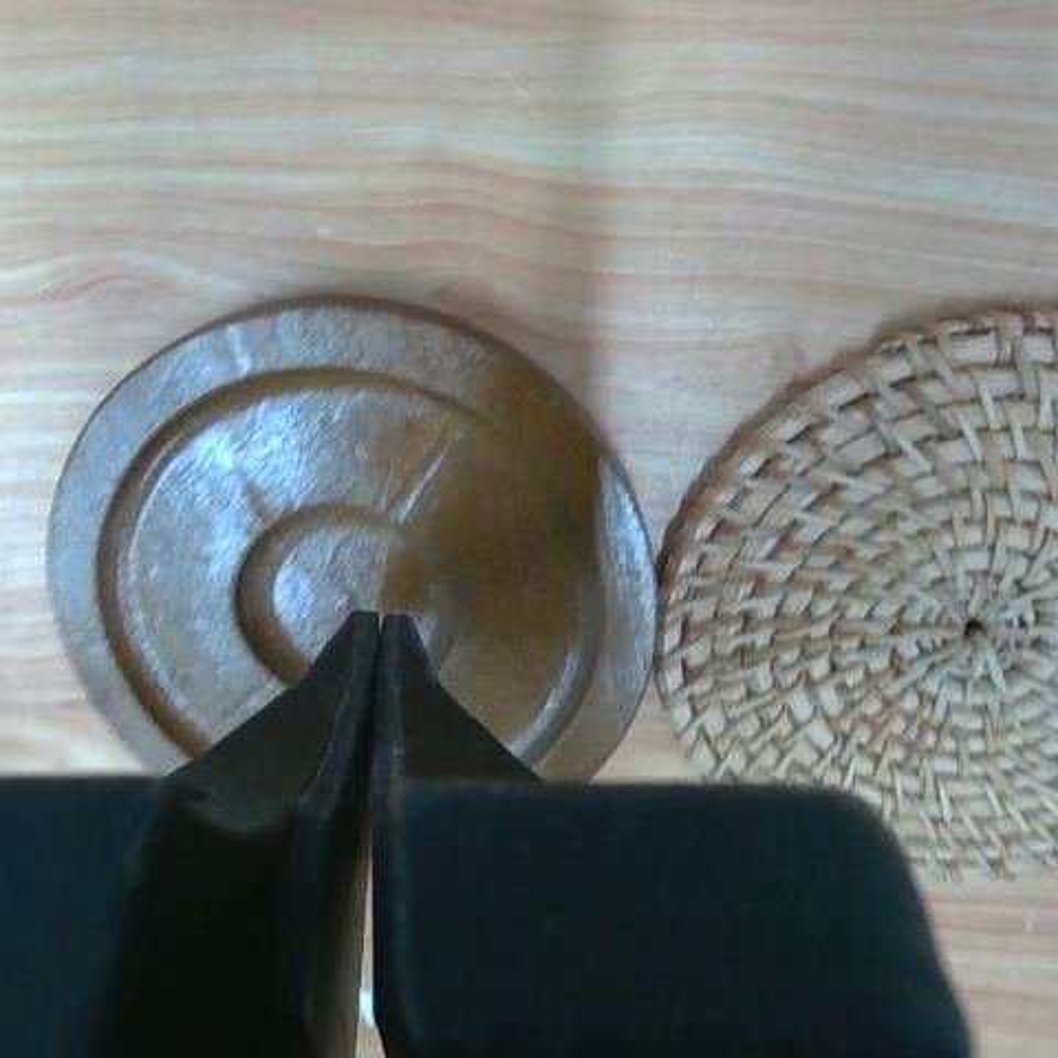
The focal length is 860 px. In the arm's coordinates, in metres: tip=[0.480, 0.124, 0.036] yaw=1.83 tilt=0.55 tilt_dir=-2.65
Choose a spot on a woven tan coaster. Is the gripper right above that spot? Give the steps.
Woven tan coaster: at (895, 585)
Spot straight below the gripper: (392, 603)
Gap right in the picture ≈ 0.085 m
Gap up in the picture ≈ 0.012 m
Picture right, in the arm's axes = (cos(yaw), sin(yaw)) = (cos(1.83), sin(1.83)) = (-0.256, 0.967)
Picture up, in the arm's axes = (-sin(yaw), cos(yaw)) = (-0.967, -0.256)
Move = gap right × picture right + gap up × picture up = 0.085 × (-0.256, 0.967) + 0.012 × (-0.967, -0.256) = (-0.033, 0.079) m
Target = tip + move = (0.480, 0.124) + (-0.033, 0.079) = (0.447, 0.203) m
Length of the move = √((-0.033)² + 0.079²) = 0.086 m
Lined up (within 0.02 m)? 0.086 ≥ 0.02, so no
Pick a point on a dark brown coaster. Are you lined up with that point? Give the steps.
Dark brown coaster: at (318, 461)
Spot straight below the gripper: (392, 603)
Gap right in the picture ≈ -0.010 m
Gap up in the picture ≈ 0.031 m
Picture right, in the arm's axes = (cos(yaw), sin(yaw)) = (cos(1.83), sin(1.83)) = (-0.256, 0.967)
Picture up, in the arm's axes = (-sin(yaw), cos(yaw)) = (-0.967, -0.256)
Move = gap right × picture right + gap up × picture up = -0.010 × (-0.256, 0.967) + 0.031 × (-0.967, -0.256) = (-0.027, -0.018) m
Target = tip + move = (0.480, 0.124) + (-0.027, -0.018) = (0.453, 0.106) m
Length of the move = √((-0.027)² + (-0.018)²) = 0.032 m
Lined up (within 0.02 m)? 0.032 ≥ 0.02, so no
